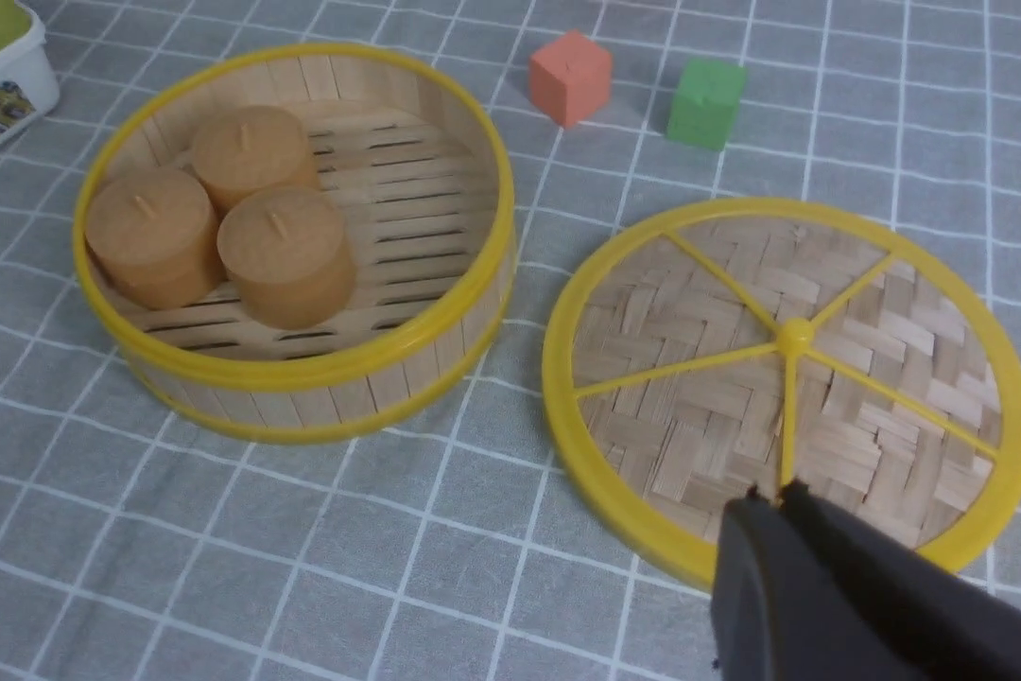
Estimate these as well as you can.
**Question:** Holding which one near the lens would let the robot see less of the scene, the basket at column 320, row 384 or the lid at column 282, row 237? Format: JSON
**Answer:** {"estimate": "the basket"}

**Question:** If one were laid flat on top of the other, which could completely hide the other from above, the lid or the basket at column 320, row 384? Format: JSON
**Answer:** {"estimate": "the basket"}

